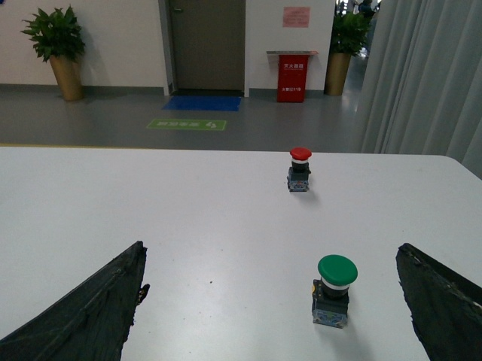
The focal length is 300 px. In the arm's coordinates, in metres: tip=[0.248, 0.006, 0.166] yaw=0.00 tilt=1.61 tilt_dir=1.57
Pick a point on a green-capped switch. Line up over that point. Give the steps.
Green-capped switch: pixel (333, 289)
Going straight down, the gripper lands: below the image
Error right in the image ≈ 0.074 m
Error up in the image ≈ 0.125 m
Image right, in the arm's axes = (cos(yaw), sin(yaw)) = (cos(0.00), sin(0.00)) = (1.000, 0.000)
Image up, in the arm's axes = (-sin(yaw), cos(yaw)) = (0.000, 1.000)
Move = error right · image right + error up · image up = 0.074 · (1.000, 0.000) + 0.125 · (0.000, 1.000) = (0.074, 0.125) m
New position = tip + move = (0.248, 0.006) + (0.074, 0.125) = (0.322, 0.131) m
Distance to move = √(0.074² + 0.125²) = 0.145 m
Lined up before the move (within 0.02 m)? 0.145 ≥ 0.02, so no
